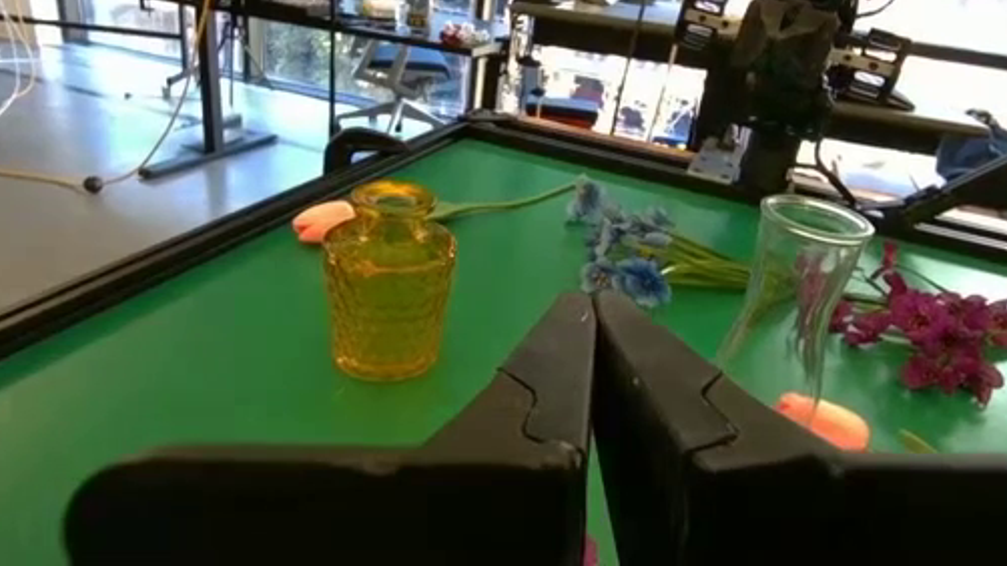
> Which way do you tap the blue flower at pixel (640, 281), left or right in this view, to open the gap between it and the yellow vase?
Right
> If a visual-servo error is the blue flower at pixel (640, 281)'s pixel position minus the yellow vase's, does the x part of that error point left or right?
Right
